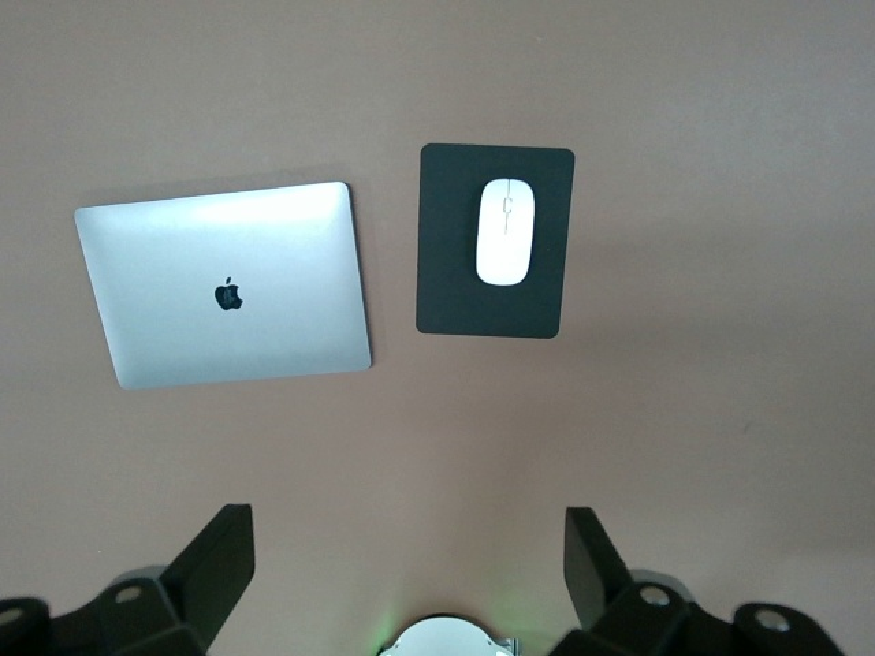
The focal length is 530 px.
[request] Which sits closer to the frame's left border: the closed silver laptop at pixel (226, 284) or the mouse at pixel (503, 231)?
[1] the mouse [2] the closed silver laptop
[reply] 2
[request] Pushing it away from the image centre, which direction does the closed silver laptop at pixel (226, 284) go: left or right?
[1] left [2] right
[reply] 1
